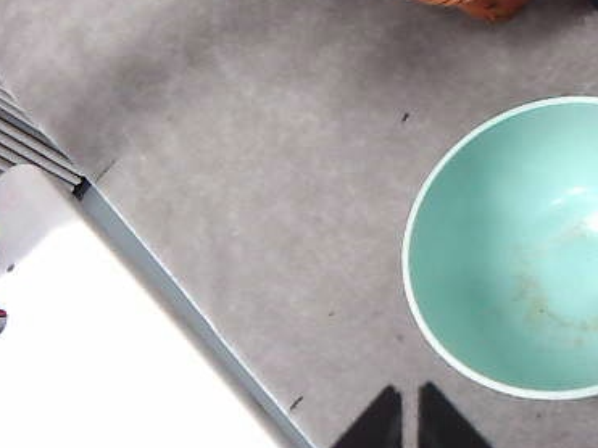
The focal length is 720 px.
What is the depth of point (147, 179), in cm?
45.0
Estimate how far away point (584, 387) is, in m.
0.263
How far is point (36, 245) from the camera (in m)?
0.461
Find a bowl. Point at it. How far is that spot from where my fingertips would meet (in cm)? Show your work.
Where the fingertips would meet: pixel (412, 409), depth ≈ 12.3 cm
Bowl: pixel (566, 237), depth ≈ 32.2 cm
Ahead = object depth − fingertip depth = 32.2 − 12.3 = 19.9 cm
Right of the fingertips ≈ 7.0 cm
Down from the fingertips ≈ -2.8 cm
Straight-line distance = √(ahead² + right² + down²) = √(19.9² + 7.0² + (-2.8)²) = 21.3 cm
